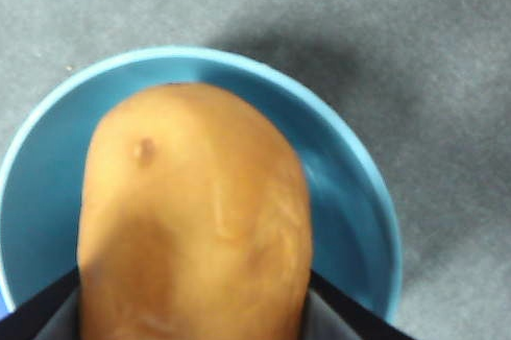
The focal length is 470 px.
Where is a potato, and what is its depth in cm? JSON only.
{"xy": [194, 245], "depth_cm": 9.2}
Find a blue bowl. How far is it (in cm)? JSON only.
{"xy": [39, 183], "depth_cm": 14.7}
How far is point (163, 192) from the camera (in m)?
0.094
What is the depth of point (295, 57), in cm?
16.3
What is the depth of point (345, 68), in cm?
16.0
